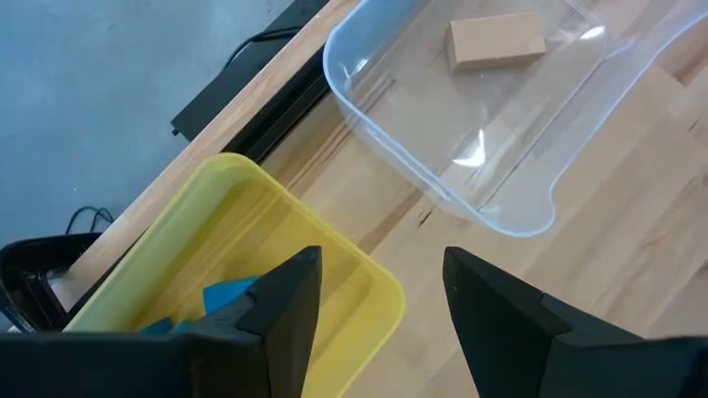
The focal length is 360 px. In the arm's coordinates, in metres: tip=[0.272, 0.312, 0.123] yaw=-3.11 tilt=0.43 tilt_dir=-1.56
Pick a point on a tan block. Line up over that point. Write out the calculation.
Tan block: pixel (495, 41)
Going straight down, the gripper lands at: (370, 247)
Gap right in the image ~ 0.081 m
Gap up in the image ~ 0.133 m
Image right, in the arm's axes = (cos(yaw), sin(yaw)) = (cos(-3.11), sin(-3.11)) = (-1.000, -0.032)
Image up, in the arm's axes = (-sin(yaw), cos(yaw)) = (0.032, -1.000)
Move = gap right * image right + gap up * image up = 0.081 * (-1.000, -0.032) + 0.133 * (0.032, -1.000) = (-0.077, -0.136) m
Target = tip + move = (0.272, 0.312) + (-0.077, -0.136) = (0.195, 0.176) m
Distance to move = sqrt((-0.077)**2 + (-0.136)**2) = 0.156 m
Lined up before the move (within 0.02 m)? 0.156 >= 0.02, so no
